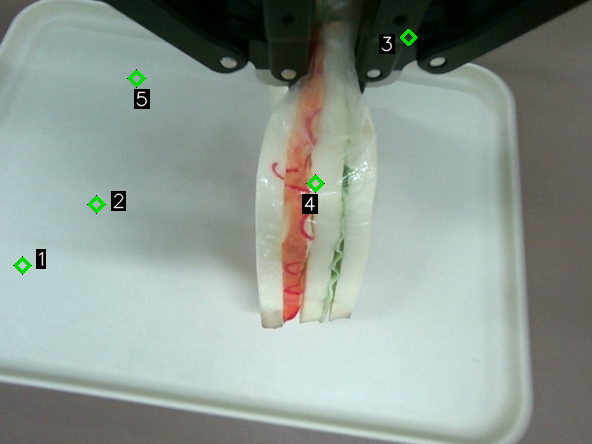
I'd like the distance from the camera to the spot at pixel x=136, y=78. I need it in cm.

26.8 cm

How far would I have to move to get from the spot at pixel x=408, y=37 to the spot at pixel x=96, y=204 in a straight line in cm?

21.8 cm

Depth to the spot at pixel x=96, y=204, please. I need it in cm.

23.6 cm

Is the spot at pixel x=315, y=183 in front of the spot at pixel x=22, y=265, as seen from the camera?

Yep

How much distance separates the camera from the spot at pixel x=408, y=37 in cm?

9.3 cm

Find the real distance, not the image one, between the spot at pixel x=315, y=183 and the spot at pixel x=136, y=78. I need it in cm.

20.4 cm

